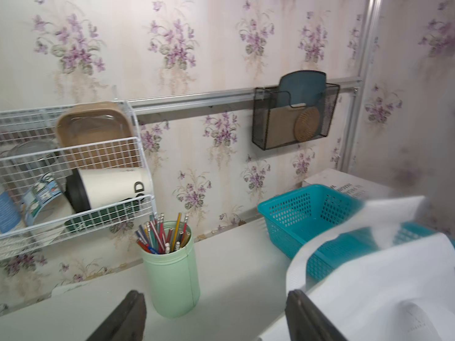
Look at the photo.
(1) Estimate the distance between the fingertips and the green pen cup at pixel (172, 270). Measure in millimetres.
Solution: 315
